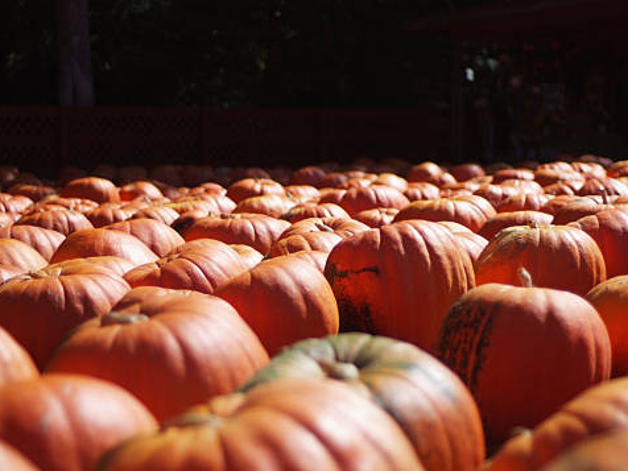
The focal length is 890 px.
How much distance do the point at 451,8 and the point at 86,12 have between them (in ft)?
25.3

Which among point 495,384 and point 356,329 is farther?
point 356,329

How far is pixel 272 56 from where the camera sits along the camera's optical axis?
662 inches

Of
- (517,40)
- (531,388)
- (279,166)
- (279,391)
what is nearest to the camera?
(279,391)

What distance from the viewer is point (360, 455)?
1413 mm

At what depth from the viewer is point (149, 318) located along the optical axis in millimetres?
2402

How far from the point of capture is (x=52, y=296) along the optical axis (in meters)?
2.98

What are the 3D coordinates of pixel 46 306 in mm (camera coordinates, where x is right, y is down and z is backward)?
(-875, 234, -2961)

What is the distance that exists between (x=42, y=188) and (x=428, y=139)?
26.3ft

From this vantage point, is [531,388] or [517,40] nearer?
[531,388]

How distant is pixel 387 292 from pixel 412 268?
14 cm

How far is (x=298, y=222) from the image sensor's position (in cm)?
484

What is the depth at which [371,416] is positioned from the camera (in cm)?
152

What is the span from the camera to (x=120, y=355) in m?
2.24

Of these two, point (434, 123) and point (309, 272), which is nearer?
point (309, 272)

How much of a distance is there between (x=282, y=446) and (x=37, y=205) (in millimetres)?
5175

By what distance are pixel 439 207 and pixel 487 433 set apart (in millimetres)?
2430

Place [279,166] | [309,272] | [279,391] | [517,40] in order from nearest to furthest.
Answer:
[279,391]
[309,272]
[279,166]
[517,40]

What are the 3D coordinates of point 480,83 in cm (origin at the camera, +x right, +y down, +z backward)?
(341, -310, -1818)

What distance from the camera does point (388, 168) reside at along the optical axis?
10329mm

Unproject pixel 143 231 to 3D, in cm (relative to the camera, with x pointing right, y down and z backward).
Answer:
(-88, -2, -462)

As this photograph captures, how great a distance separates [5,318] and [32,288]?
13cm

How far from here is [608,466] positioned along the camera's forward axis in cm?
109
